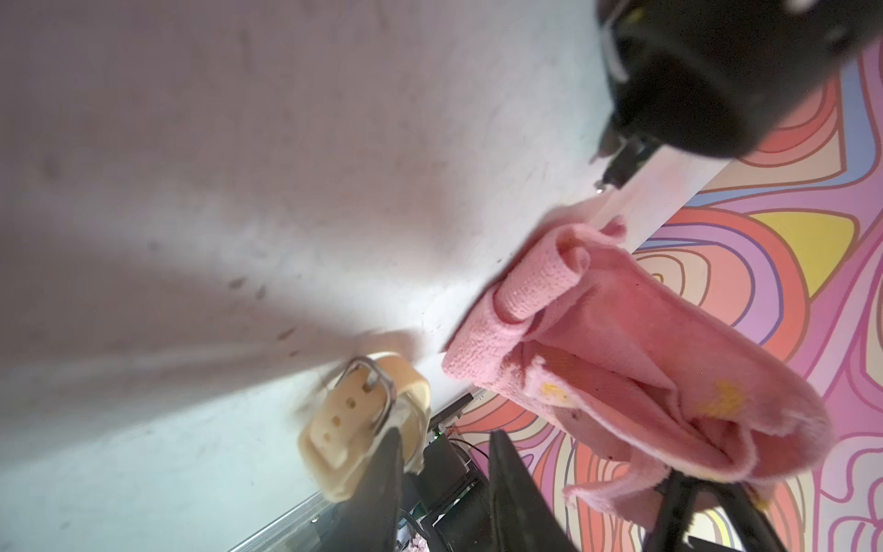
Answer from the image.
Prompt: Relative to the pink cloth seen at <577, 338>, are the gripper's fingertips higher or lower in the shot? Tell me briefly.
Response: In the shot, the gripper's fingertips appear lower than the pink cloth seen at <577, 338>.

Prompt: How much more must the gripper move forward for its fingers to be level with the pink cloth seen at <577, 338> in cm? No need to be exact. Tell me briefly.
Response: 6 centimeters or so.

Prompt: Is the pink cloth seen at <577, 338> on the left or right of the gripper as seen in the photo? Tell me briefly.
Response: Looks like right.

